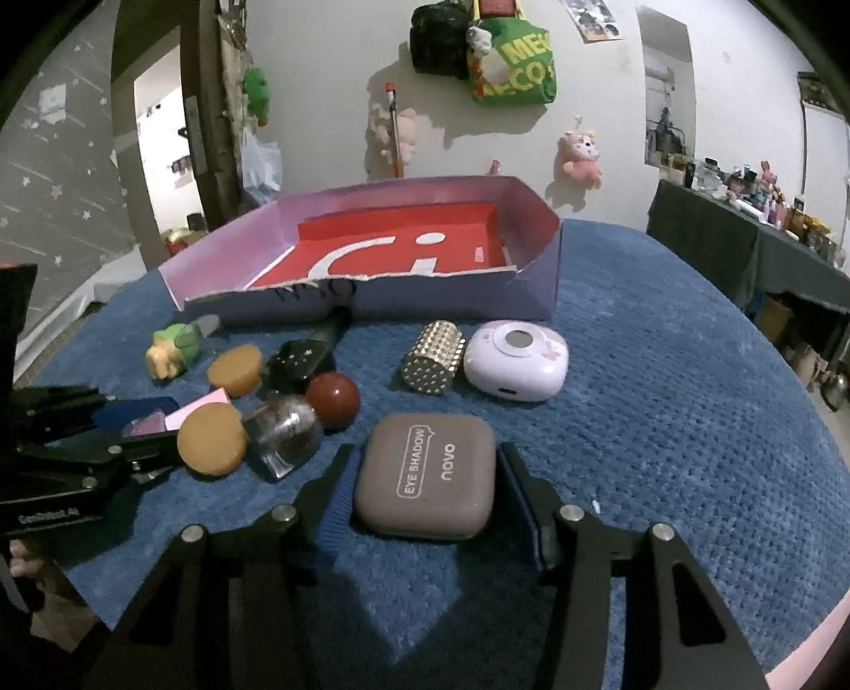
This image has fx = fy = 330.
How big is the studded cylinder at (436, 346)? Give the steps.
Physical size ≈ 3.9 cm
Endpoints: (419, 392), (447, 320)
Apparent size = sqrt((447 - 419)^2 + (392 - 320)^2) = 77 px
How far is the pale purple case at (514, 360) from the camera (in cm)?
15.6
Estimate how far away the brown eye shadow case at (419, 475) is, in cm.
11.1
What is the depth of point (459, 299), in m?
0.196
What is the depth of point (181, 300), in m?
0.233
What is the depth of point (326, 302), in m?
0.206
